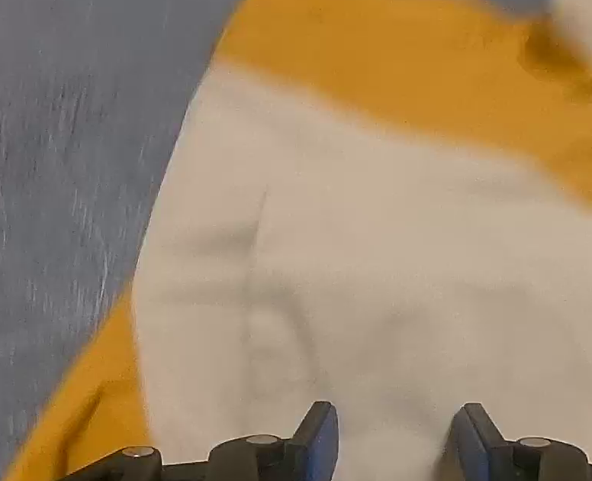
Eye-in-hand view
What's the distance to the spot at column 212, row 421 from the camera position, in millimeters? 169
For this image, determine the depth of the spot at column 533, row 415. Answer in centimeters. 17.2
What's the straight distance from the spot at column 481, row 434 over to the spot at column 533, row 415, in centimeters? 6.8
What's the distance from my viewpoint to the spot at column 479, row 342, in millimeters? 183
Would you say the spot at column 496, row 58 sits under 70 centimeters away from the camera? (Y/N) Y
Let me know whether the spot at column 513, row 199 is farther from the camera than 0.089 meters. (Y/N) Y
